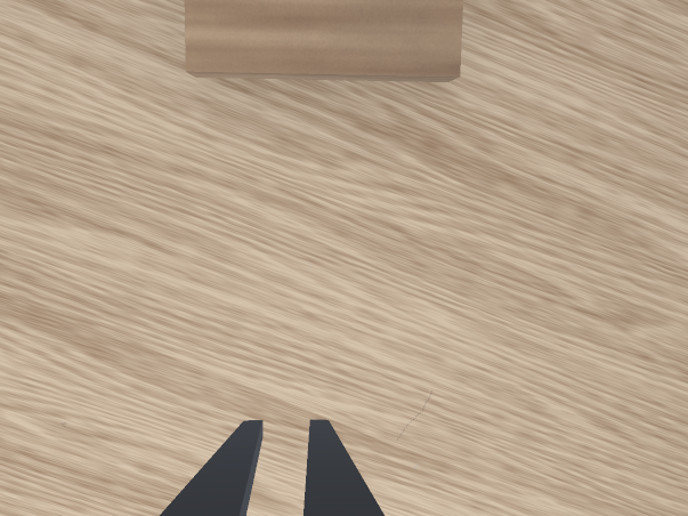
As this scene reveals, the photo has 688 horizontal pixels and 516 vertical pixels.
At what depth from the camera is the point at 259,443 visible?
0.154 m

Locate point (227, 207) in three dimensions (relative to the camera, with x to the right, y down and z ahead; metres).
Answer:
(-0.041, -0.018, 0.260)

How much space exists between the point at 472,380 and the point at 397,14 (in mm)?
134

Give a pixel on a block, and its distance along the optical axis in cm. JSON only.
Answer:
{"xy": [324, 32], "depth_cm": 23.2}

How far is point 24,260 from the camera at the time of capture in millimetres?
259

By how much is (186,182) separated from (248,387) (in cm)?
7.8

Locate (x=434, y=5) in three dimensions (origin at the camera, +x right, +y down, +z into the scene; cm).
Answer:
(2.9, -8.0, 23.2)

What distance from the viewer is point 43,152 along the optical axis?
0.253 metres

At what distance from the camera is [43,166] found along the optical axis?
254 mm

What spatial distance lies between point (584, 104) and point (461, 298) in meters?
0.082

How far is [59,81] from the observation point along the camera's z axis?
250mm

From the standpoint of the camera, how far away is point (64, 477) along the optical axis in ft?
0.892

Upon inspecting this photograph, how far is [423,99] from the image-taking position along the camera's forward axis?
257 millimetres

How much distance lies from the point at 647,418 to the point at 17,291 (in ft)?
0.783

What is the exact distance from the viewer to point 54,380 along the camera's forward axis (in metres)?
0.266
